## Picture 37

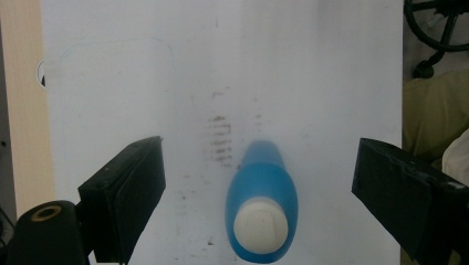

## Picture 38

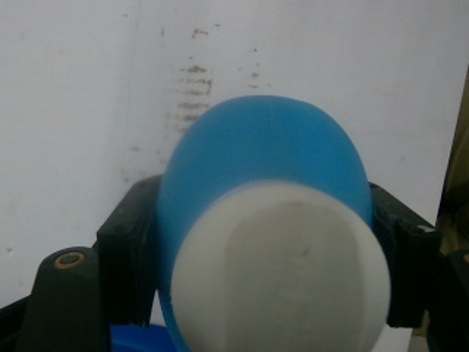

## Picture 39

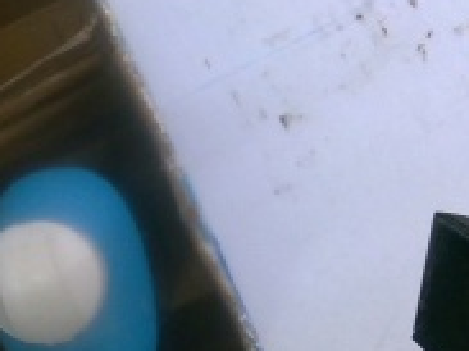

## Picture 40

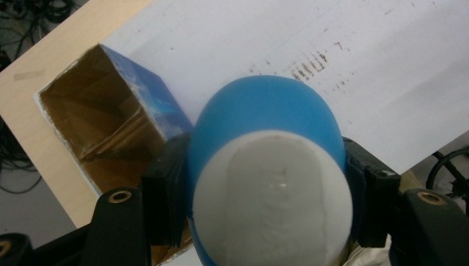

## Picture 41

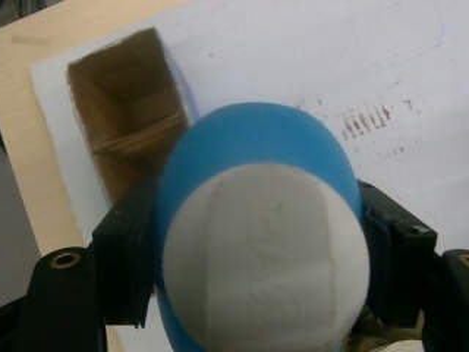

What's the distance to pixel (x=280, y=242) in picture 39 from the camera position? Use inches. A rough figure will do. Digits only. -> 13
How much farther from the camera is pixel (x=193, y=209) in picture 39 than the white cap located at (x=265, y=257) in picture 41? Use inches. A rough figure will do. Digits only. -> 4
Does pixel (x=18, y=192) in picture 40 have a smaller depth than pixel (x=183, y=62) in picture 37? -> No
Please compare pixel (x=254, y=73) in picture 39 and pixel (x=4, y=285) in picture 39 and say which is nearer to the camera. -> pixel (x=4, y=285) in picture 39
